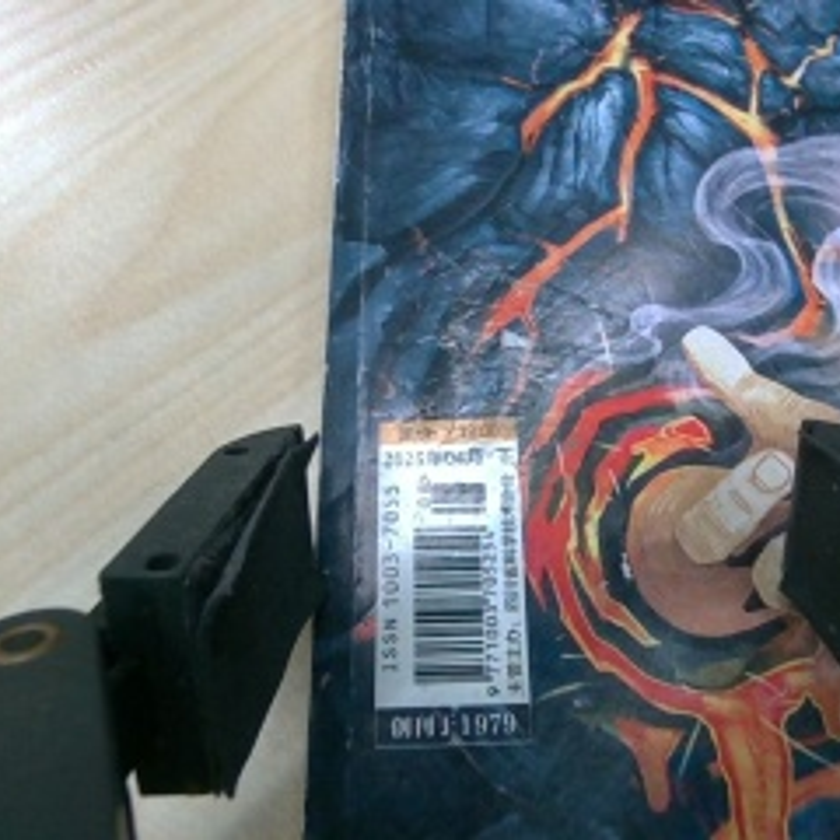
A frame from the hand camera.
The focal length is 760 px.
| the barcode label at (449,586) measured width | 2 cm |
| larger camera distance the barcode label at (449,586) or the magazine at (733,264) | The magazine |
